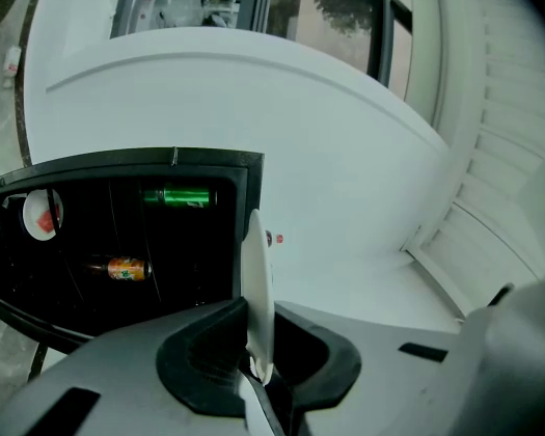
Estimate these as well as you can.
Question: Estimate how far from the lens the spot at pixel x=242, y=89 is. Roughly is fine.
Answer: The depth is 0.42 m.

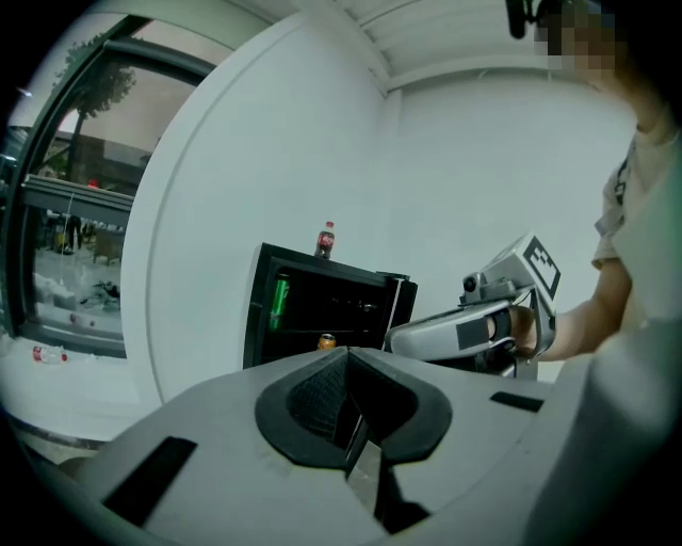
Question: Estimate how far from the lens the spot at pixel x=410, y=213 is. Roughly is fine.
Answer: The depth is 0.82 m.

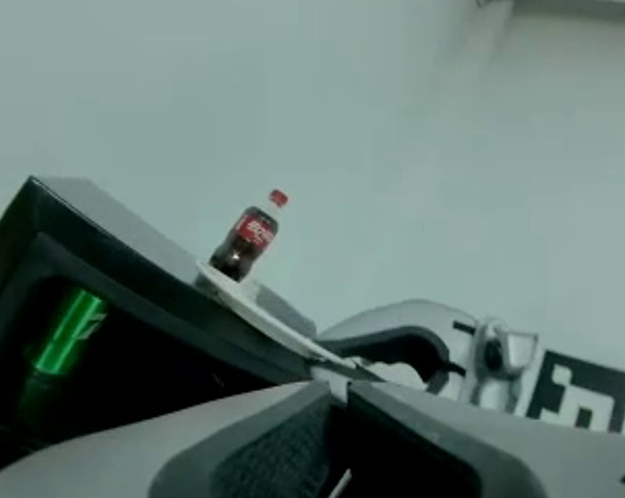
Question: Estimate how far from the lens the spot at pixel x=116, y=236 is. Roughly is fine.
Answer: The depth is 0.17 m.

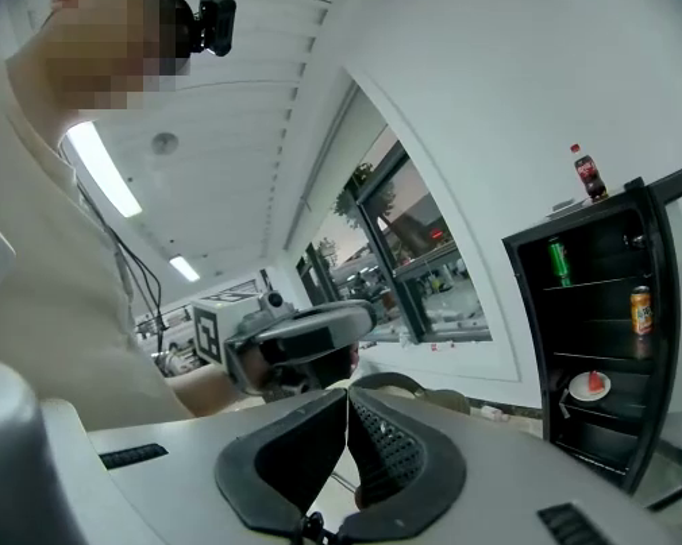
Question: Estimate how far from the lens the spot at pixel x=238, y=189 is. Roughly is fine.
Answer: The depth is 2.48 m.

